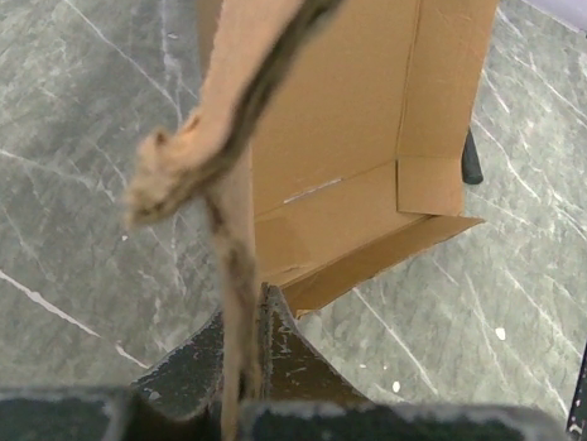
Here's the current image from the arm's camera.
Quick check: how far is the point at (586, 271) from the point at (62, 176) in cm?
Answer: 45.7
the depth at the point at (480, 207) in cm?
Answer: 49.9
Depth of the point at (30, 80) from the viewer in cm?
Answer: 44.0
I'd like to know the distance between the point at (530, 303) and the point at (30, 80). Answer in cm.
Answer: 45.6
